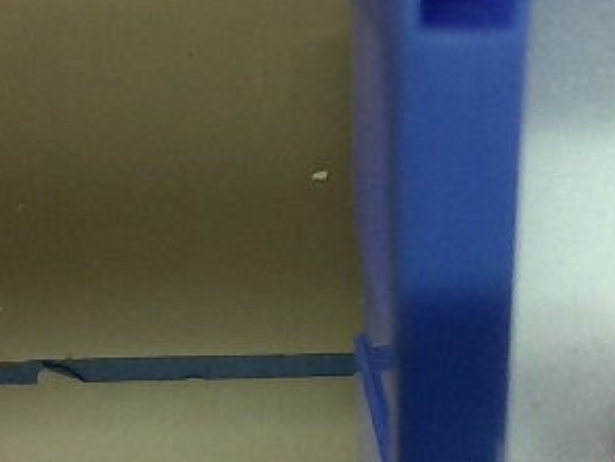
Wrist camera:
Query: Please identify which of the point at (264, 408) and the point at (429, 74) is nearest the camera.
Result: point at (429, 74)
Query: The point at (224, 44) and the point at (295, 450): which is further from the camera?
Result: point at (295, 450)
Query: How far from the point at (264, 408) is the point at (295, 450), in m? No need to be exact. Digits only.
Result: 0.02
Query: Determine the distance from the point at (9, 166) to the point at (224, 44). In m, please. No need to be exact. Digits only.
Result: 0.08
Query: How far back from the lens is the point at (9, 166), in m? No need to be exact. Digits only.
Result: 0.33
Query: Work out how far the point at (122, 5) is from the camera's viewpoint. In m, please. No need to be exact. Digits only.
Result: 0.31
